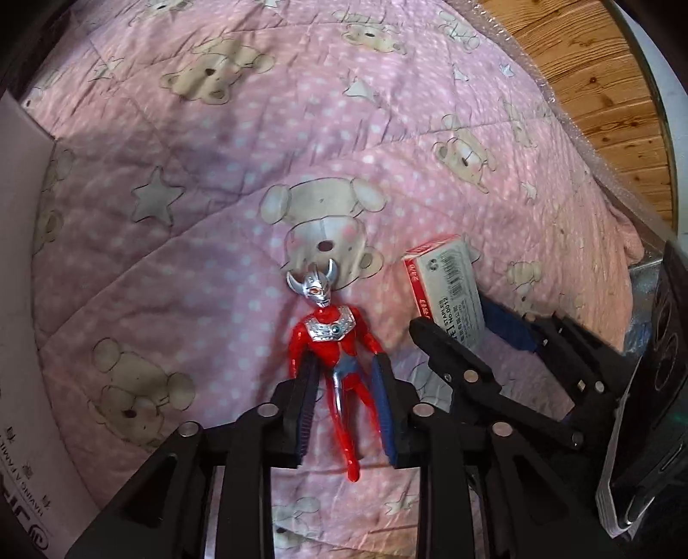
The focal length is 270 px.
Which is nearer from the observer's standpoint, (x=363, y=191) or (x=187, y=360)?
(x=187, y=360)

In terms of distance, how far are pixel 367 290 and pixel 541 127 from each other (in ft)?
1.10

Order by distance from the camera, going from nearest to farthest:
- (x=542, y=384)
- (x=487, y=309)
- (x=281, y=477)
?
(x=281, y=477) → (x=487, y=309) → (x=542, y=384)

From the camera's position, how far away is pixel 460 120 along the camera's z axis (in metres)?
0.16

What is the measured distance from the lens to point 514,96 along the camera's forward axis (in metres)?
0.20

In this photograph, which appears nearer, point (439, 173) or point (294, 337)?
point (294, 337)

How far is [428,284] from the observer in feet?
0.43

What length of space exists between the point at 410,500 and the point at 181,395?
0.18m

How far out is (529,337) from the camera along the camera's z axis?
0.12 meters

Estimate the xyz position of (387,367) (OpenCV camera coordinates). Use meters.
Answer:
(0.018, 0.032, 0.106)

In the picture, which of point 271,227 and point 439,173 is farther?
point 439,173

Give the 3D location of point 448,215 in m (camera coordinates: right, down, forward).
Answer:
(0.066, -0.048, 0.153)

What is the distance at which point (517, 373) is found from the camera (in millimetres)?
190

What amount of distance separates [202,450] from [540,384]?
30.0 cm

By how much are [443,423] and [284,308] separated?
0.08 metres

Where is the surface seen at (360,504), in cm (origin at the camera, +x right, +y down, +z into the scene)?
(1.2, 14.6, 13.8)

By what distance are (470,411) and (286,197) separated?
126mm

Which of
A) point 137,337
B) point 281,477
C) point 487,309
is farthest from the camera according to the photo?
point 487,309

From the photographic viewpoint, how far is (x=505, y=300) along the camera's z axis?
0.18m

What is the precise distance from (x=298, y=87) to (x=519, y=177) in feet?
0.66

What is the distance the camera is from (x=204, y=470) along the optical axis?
59 millimetres

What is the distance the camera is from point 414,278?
135 millimetres

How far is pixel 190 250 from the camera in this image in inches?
4.03
